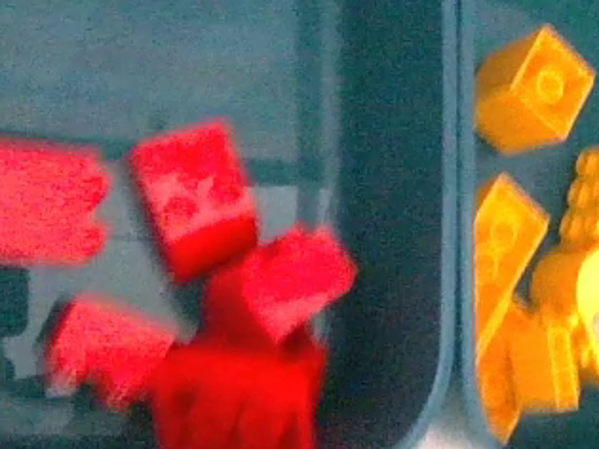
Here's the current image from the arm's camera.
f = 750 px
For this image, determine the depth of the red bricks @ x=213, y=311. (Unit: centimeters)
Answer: 25
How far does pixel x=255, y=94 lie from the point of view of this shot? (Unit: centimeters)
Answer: 29
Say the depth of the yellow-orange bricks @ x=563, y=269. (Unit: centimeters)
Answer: 31
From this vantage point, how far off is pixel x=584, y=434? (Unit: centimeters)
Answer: 32
